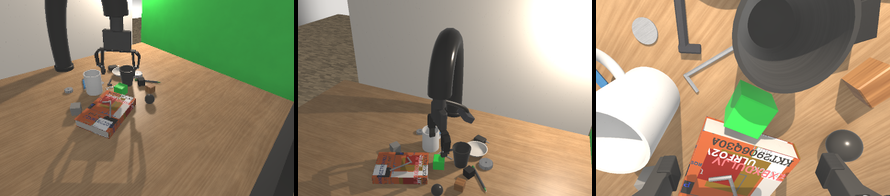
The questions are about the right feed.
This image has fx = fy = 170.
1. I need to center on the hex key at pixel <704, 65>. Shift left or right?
left
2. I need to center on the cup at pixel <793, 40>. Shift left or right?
right
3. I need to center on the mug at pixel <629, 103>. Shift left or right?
left
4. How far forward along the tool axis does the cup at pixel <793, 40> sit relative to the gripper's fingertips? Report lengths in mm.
76
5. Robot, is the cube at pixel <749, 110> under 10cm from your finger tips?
Yes.
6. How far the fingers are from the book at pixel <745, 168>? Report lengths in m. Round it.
0.10
